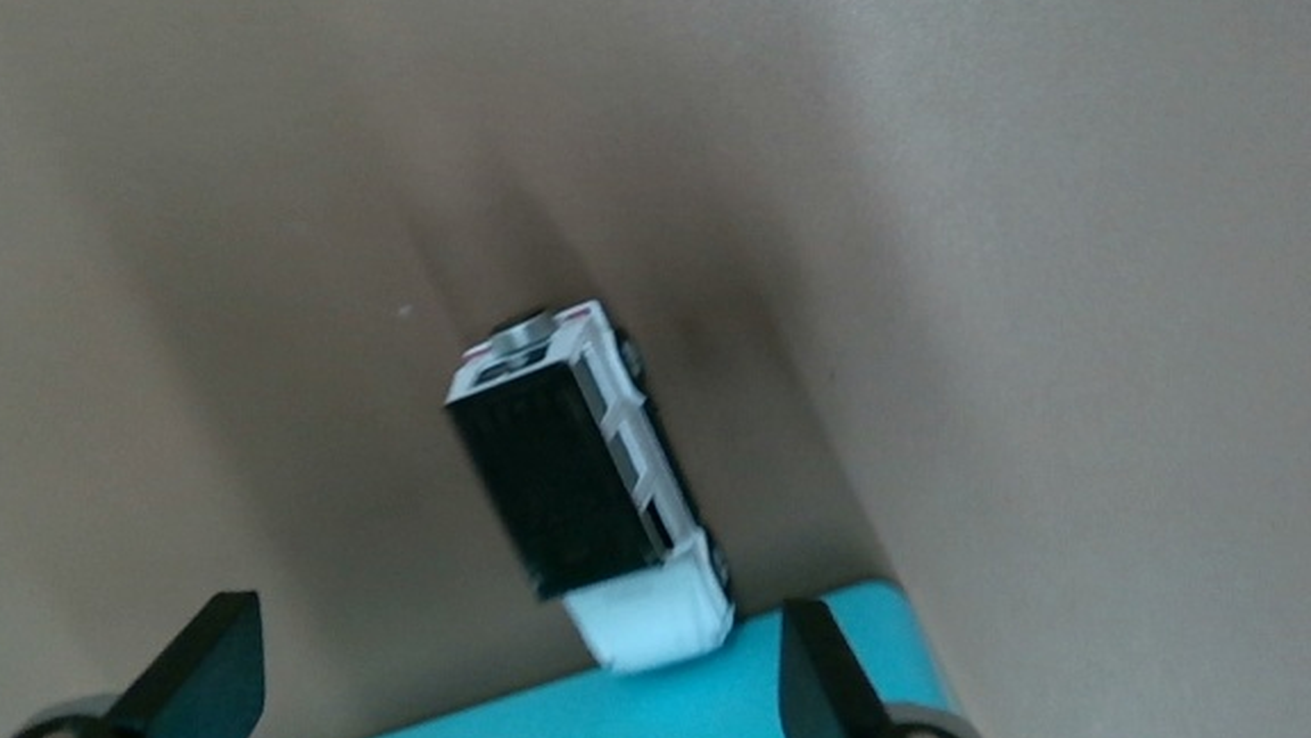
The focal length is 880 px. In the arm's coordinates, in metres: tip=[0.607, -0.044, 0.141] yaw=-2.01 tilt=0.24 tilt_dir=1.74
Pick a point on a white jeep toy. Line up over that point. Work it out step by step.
White jeep toy: at (590, 484)
Spot straight below the gripper: (609, 431)
Gap right in the image ≈ -0.005 m
Gap up in the image ≈ -0.015 m
Image right, in the arm's axes = (cos(yaw), sin(yaw)) = (cos(-2.01), sin(-2.01)) = (-0.425, -0.905)
Image up, in the arm's axes = (-sin(yaw), cos(yaw)) = (0.905, -0.425)
Move = gap right × image right + gap up × image up = -0.005 × (-0.425, -0.905) + (-0.015) × (0.905, -0.425) = (-0.011, 0.011) m
New position = tip + move = (0.607, -0.044) + (-0.011, 0.011) = (0.596, -0.033) m
Distance to move = √((-0.011)² + 0.011²) = 0.016 m
Lined up before moving (within 0.02 m)? 0.016 < 0.02, so yes
